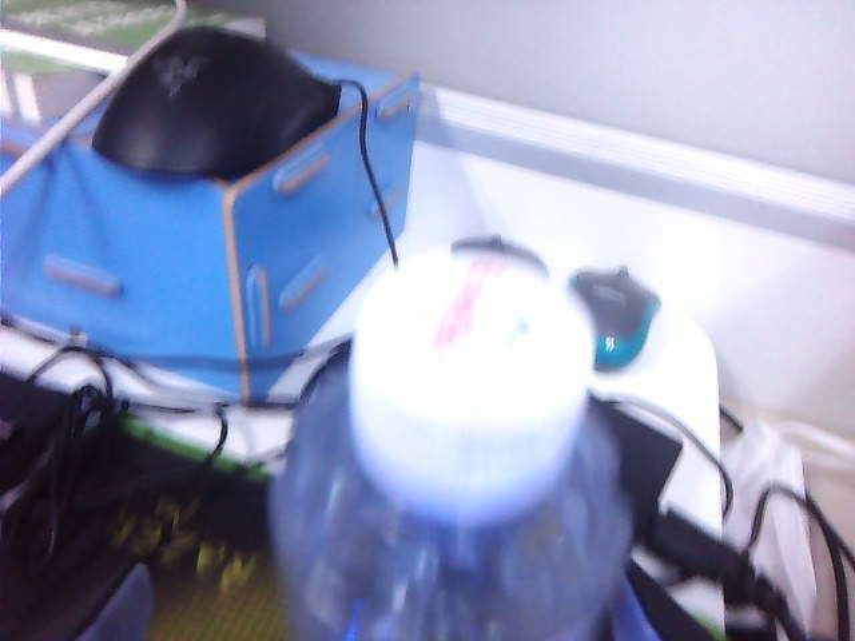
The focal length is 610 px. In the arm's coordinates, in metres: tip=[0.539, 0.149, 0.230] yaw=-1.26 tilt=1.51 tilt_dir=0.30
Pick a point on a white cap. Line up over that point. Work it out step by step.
White cap: at (470, 375)
Going straight down, the gripper lands at: (378, 554)
Offset right in the image ≈ 0.008 m
Offset up in the image ≈ -0.001 m
Image right, in the arm's axes = (cos(yaw), sin(yaw)) = (cos(-1.26), sin(-1.26)) = (0.306, -0.952)
Image up, in the arm's axes = (-sin(yaw), cos(yaw)) = (0.952, 0.306)
Move = offset right × image right + offset up × image up = 0.008 × (0.306, -0.952) + (-0.001) × (0.952, 0.306) = (0.001, -0.008) m
Goal = tip + move = (0.539, 0.149) + (0.001, -0.008) = (0.540, 0.141) m
Length of the move = √(0.001² + (-0.008)²) = 0.008 m
Lined up before moving (within 0.02 m)? 0.008 < 0.02, so yes
